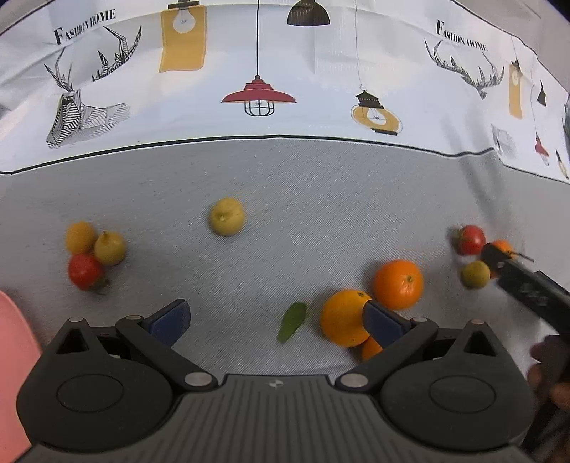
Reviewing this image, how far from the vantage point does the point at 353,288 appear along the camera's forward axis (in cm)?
19.3

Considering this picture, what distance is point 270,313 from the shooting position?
180mm

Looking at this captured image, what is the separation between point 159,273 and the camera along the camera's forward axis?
184mm

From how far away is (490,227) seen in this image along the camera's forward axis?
0.226m

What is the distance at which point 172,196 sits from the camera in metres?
0.211

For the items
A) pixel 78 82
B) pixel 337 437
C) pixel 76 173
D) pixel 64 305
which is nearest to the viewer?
pixel 337 437

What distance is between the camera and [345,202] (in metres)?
0.224

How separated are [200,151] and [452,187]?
10.67 inches

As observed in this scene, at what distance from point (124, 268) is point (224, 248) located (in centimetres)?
8.3

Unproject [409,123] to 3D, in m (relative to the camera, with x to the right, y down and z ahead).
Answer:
(0.162, -0.142, 0.278)

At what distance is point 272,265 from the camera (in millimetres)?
195

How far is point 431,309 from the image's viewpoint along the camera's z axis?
0.191 m

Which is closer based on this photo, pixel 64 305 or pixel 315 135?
pixel 64 305

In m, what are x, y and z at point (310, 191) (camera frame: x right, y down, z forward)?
(0.028, -0.040, 0.225)

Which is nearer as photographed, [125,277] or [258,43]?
[125,277]

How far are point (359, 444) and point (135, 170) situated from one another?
25.6cm

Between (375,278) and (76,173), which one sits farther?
(76,173)

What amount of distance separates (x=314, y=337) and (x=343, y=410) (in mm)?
131

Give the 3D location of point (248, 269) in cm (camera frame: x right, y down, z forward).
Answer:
(-2.2, 2.3, 19.2)

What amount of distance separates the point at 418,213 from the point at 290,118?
0.161 meters

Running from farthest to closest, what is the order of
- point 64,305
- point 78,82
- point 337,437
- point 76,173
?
1. point 78,82
2. point 76,173
3. point 64,305
4. point 337,437

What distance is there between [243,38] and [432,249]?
0.337 metres

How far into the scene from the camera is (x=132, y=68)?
0.261 meters
